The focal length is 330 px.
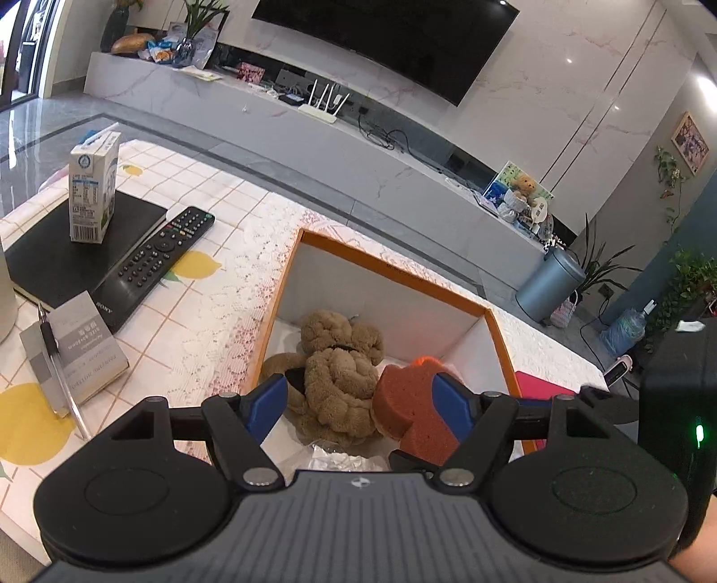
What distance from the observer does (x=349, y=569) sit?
4.1cm

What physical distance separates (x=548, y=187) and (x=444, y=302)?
1.865 m

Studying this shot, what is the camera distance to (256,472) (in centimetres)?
6.0

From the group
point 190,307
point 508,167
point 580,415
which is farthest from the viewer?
point 508,167

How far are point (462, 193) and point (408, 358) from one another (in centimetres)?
148.6

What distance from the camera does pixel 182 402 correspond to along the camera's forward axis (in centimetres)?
23.5

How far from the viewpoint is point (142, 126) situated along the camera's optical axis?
1.302m

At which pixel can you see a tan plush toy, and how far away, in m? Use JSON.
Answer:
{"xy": [340, 372], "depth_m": 0.261}

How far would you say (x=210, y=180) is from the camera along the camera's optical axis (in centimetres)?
47.1

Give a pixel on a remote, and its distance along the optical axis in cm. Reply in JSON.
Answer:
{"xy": [166, 246], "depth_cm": 32.0}

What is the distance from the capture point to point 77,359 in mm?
184

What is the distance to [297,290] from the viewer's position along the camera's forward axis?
1.046ft

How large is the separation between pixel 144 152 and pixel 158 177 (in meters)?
0.096

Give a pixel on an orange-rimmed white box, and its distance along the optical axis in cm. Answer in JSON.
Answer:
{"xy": [394, 269], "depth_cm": 30.4}

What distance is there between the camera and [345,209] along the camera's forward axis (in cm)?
154.5

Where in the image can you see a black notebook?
[49,251]

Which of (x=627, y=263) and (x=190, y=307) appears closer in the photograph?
(x=190, y=307)

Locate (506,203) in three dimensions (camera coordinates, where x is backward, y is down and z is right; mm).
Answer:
(-1683, -540, 824)

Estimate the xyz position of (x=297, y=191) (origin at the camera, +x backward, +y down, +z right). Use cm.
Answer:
(-145.5, -49.5, -27.7)

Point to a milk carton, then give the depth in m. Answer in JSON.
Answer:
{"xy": [94, 188], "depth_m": 0.230}

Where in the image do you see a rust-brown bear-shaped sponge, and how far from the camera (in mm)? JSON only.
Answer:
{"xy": [403, 403], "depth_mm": 231}

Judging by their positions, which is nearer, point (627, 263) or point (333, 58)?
point (333, 58)

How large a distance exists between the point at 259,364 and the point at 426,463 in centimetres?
11.4
